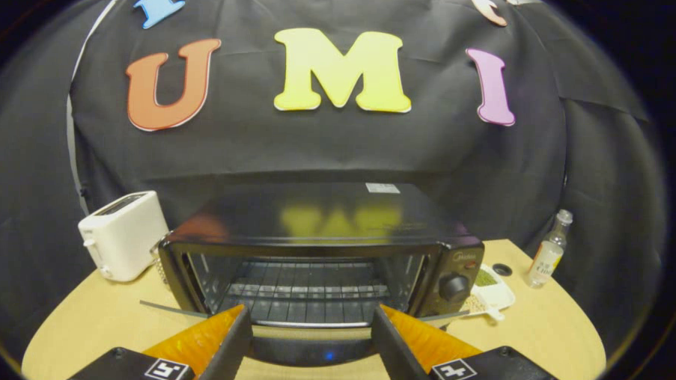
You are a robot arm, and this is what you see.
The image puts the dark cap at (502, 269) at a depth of 44.4cm.
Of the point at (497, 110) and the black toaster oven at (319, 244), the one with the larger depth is the point at (497, 110).
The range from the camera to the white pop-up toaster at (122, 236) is 32.7cm.
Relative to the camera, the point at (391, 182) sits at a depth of 63.0cm.
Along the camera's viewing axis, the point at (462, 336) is 27.7cm out.
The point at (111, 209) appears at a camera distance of 35.4cm.
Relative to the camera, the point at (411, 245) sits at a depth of 20.9cm.
